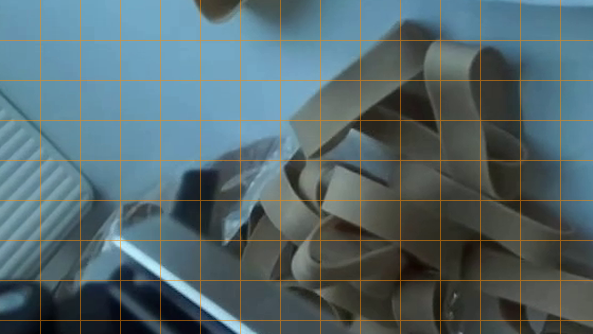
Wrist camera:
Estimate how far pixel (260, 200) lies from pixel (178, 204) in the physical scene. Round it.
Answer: The distance separating pixel (178, 204) and pixel (260, 200) is roughly 12 centimetres.
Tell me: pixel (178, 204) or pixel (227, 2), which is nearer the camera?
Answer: Of pixel (178, 204) and pixel (227, 2), the camera is closer to pixel (178, 204).
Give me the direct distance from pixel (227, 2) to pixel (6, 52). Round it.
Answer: The direct distance between pixel (227, 2) and pixel (6, 52) works out to 15 centimetres.
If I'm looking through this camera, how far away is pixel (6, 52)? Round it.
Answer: Judging by eye, pixel (6, 52) is 34 centimetres from the camera.
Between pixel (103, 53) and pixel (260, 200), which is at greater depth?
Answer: Between pixel (260, 200) and pixel (103, 53), the one that lies farther from the camera is pixel (103, 53).
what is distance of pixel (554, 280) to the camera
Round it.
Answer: Pixel (554, 280) lies at roughly 23 centimetres from the camera.
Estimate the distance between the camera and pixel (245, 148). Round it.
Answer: The z-distance from the camera to pixel (245, 148) is 28 centimetres.
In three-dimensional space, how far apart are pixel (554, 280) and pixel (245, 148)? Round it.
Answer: Pixel (245, 148) lies at a distance from pixel (554, 280) of about 11 centimetres.
